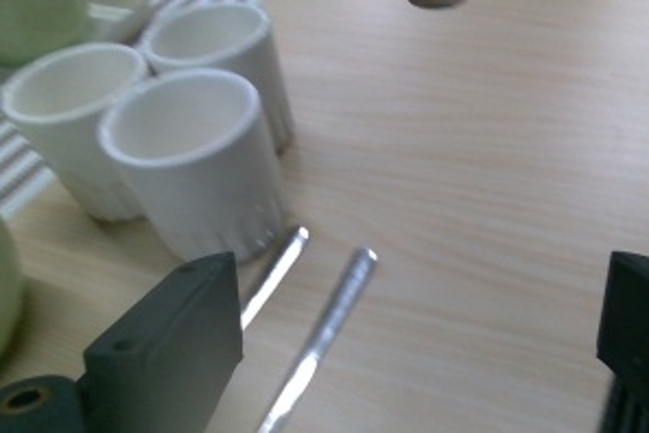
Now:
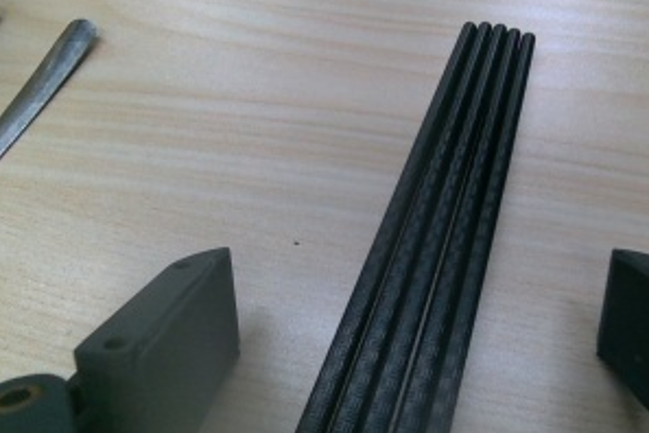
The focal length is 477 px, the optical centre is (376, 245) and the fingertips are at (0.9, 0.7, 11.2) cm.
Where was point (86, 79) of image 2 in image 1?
[371, 294]
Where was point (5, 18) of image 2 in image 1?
[312, 239]
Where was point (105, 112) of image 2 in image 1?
[387, 323]
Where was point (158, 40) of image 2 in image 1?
[413, 263]
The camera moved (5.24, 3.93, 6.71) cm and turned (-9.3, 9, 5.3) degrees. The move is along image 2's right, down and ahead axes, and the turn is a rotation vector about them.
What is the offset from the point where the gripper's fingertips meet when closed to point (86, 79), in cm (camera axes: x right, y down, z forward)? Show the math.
Match in image 1: (371, 294)
Lens distortion: small
With the camera's turn undone = (371, 294) rotated by (9.3, -9, -5.3) degrees = (296, 220)
Shift in x = 296 - 86 = 210 px
Pixels from centre = 296 - 376 = -80 px
Depth = (focal length × move right - pixels from centre × move ahead) / shift = (477 × 5.24 - (-80) × 6.71) / 210 = (2499.48 - (-536.8)) / 210 = 3036.28 / 210 = 14.5 cm
Right of the camera = (x - centre x) × depth / focal length = (86 - 376) × 14.5 / 477 = -8.8 cm
Down from the camera = (y - centre y) × depth / focal length = (79 - 245) × 14.5 / 477 = -5.0 cm
From the fingertips = (right, down, depth) - fingertips = (-8.8, -5.0, 14.5) - (0.9, 0.7, 11.2) = (-9.7, -5.7, 3.3) cm
Between the fingers? no
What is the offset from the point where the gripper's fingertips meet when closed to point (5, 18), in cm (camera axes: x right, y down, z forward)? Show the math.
Match in image 1: (312, 239)
Lens distortion: small
With the camera's turn undone = (312, 239) rotated by (9.3, -9, -5.3) degrees = (228, 169)
Shift in x = 228 - 5 = 223 px
Pixels from centre = 228 - 376 = -148 px
Depth = (focal length × move right - pixels from centre × move ahead) / shift = (477 × 5.24 - (-148) × 6.71) / 223 = (2499.48 - (-993.08)) / 223 = 3492.56 / 223 = 15.7 cm
Right of the camera ≈ -12.4 cm
Down from the camera ≈ -7.6 cm
From the fingertips = (right, down, depth) - fingertips = (-12.4, -7.6, 15.7) - (0.9, 0.7, 11.2) = (-13.3, -8.3, 4.5) cm
Between the fingers? no
